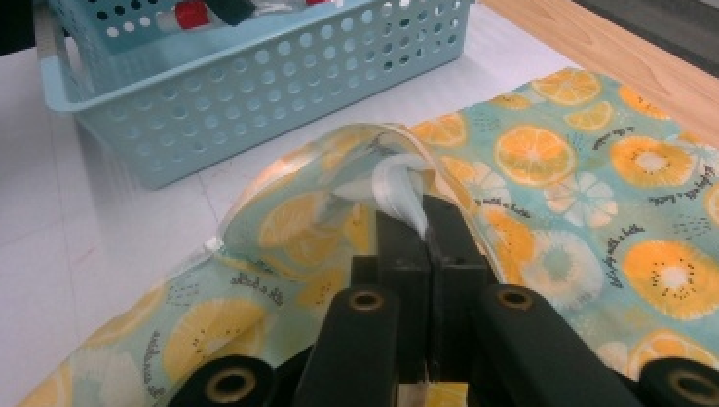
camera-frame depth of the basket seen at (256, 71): 265 mm.
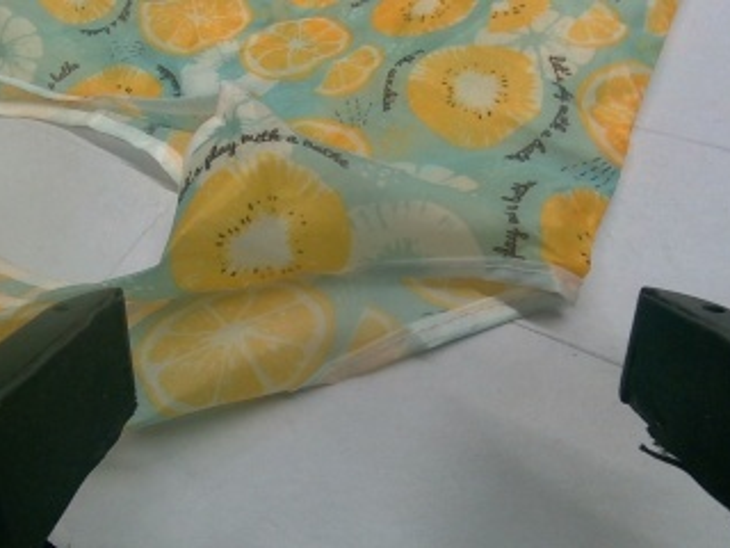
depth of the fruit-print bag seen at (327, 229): 130 mm.
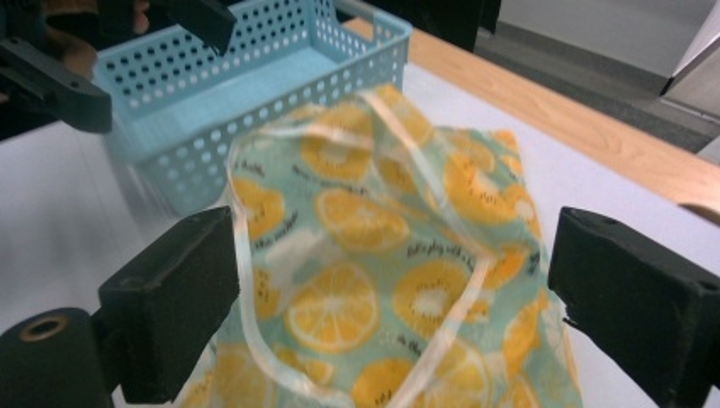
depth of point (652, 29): 1297 mm.
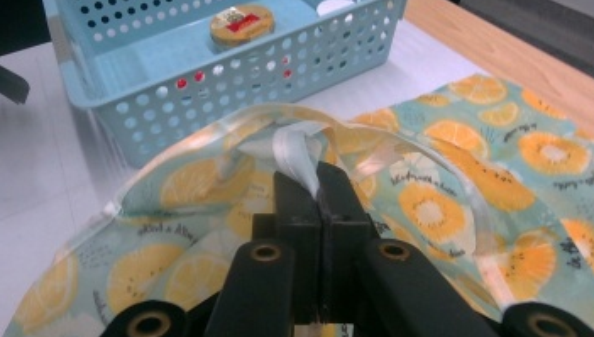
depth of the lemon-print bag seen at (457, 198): 266 mm.
